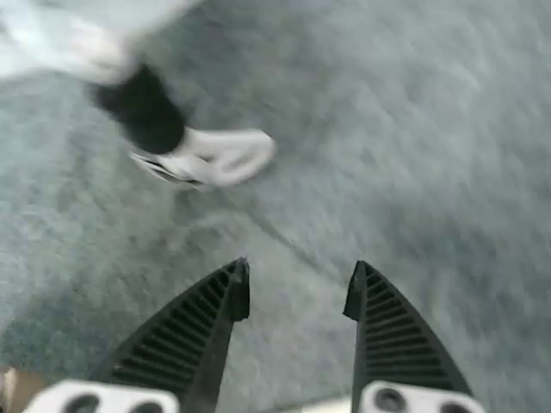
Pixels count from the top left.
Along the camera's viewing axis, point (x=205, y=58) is 22.9 centimeters out.
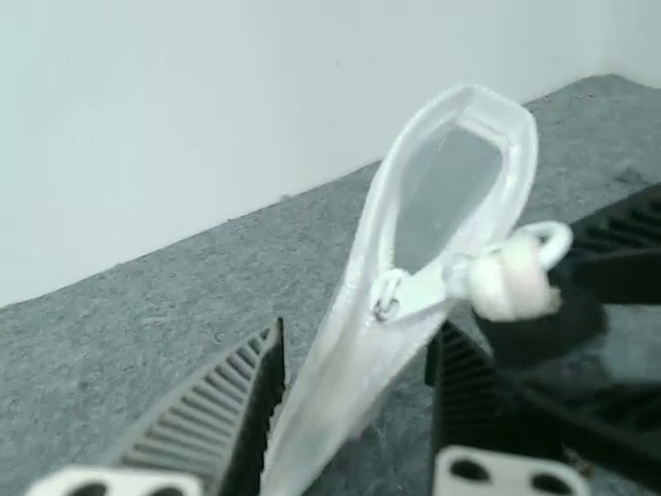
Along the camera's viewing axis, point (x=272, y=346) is 11.6 centimeters out.
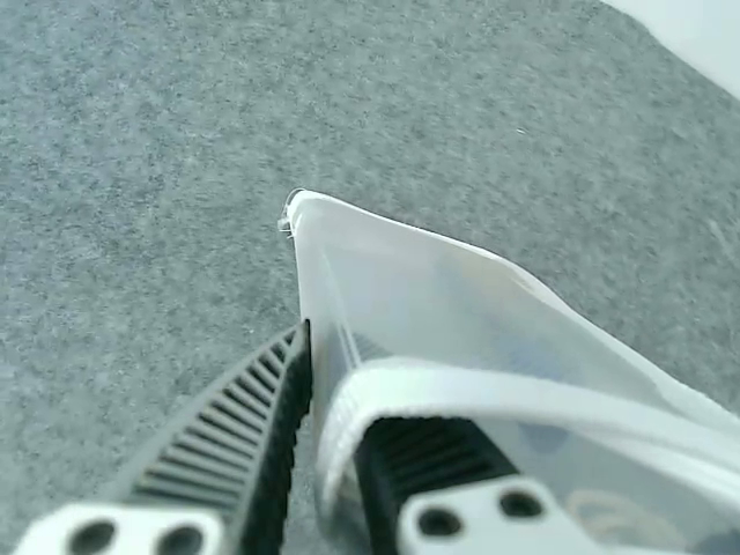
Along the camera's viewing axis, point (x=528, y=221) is 31.7 centimeters out.
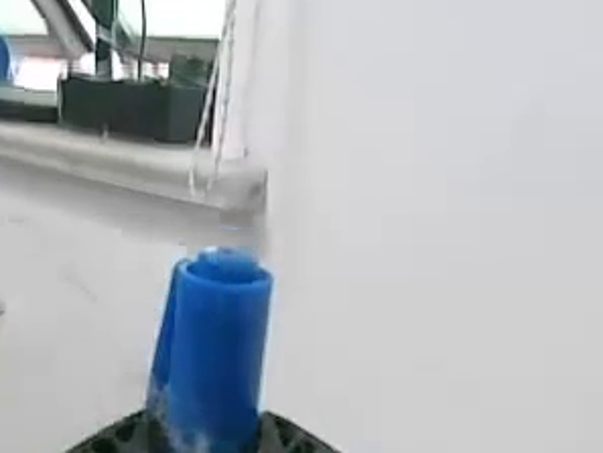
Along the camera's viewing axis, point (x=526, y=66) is 52.2 centimeters out.
